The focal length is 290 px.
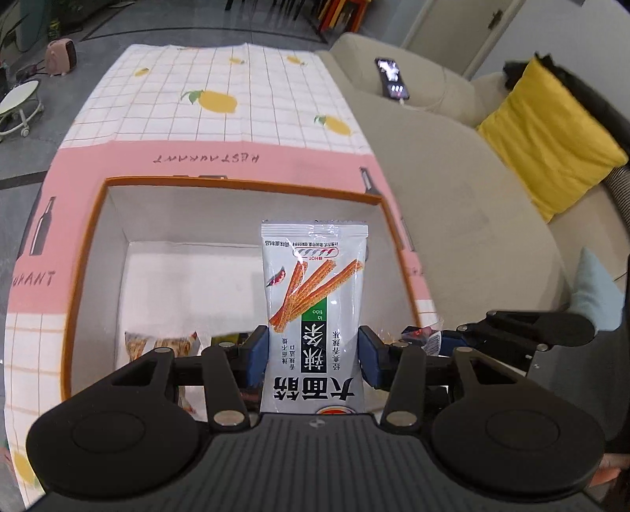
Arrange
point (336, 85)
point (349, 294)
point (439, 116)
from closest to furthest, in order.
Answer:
1. point (349, 294)
2. point (336, 85)
3. point (439, 116)

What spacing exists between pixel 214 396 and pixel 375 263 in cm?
27.5

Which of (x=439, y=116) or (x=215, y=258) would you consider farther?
(x=439, y=116)

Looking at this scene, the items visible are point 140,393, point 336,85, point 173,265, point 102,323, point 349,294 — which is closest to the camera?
point 140,393

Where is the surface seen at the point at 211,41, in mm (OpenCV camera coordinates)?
(-721, -1522, 1500)

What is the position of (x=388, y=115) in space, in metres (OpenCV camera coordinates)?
(0.182, -0.371, 0.661)

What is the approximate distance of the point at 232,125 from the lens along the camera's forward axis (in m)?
0.462

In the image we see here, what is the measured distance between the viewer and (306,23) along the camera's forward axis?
86.28 inches

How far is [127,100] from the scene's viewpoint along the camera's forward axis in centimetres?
42.3

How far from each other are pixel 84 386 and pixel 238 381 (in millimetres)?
174

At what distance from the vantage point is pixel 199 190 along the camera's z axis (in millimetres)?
257

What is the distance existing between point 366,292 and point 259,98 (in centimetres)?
44.9

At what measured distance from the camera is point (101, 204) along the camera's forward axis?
0.704 feet

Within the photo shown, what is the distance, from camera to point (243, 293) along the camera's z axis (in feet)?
1.075

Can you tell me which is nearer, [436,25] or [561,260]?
[561,260]

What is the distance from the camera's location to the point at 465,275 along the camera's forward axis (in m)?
0.470

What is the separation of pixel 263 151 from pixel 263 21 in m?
2.524

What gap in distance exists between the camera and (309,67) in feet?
2.226

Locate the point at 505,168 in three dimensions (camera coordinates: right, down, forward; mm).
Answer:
(599, -301, 759)

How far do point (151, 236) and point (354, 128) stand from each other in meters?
0.456

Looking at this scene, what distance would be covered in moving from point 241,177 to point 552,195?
87.1cm

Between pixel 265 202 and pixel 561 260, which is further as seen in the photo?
pixel 561 260

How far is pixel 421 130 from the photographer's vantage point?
26.49 inches
